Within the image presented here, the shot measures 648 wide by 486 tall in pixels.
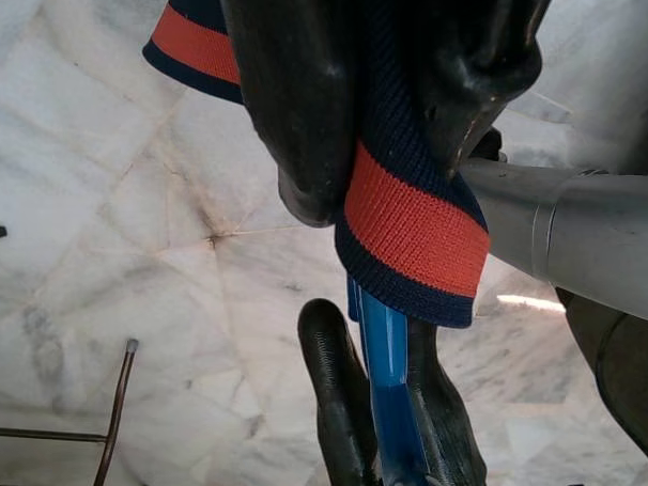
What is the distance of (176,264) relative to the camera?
0.93 m

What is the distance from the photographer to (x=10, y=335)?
3.226ft

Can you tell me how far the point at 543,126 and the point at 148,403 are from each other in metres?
1.15

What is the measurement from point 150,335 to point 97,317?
0.12 meters

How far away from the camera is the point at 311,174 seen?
64 mm

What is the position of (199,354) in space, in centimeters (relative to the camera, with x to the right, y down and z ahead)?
(-31.2, 27.8, 105.4)

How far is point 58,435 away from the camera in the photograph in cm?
96.0

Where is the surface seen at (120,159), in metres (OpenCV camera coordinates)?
(-0.390, -0.159, 0.814)

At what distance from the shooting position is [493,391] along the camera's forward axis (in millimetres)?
1157

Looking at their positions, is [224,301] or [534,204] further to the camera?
[224,301]

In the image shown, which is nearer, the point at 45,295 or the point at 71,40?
the point at 71,40

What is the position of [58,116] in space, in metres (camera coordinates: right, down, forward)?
(-0.482, -0.229, 0.773)

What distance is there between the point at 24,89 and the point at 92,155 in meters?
0.15

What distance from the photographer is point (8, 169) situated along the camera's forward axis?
814mm

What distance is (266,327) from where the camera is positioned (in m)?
1.03

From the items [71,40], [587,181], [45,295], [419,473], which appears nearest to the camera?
[419,473]

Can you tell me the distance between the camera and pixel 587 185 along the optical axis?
29.2 cm

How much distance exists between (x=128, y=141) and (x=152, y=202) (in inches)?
4.93

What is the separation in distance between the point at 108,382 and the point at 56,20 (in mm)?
820

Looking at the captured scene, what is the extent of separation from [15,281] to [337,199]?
1.09 meters

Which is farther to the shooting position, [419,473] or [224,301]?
[224,301]

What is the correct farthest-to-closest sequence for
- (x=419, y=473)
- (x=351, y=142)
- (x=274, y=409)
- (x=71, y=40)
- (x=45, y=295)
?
(x=274, y=409) > (x=45, y=295) > (x=71, y=40) > (x=419, y=473) > (x=351, y=142)

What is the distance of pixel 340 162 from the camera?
63 millimetres
